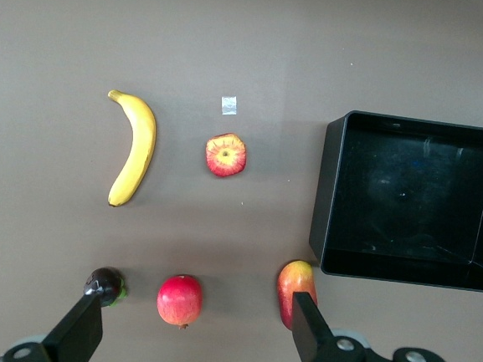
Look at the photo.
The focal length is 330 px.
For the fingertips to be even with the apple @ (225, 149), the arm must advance 338 millimeters.
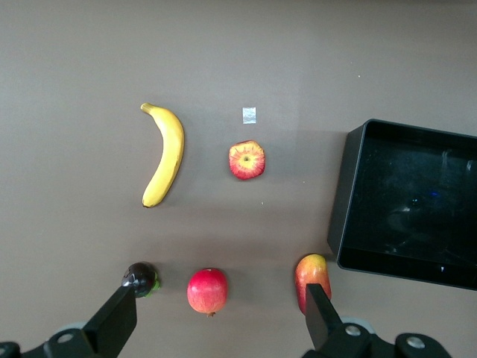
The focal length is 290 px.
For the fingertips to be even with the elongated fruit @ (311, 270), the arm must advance 357 millimeters.
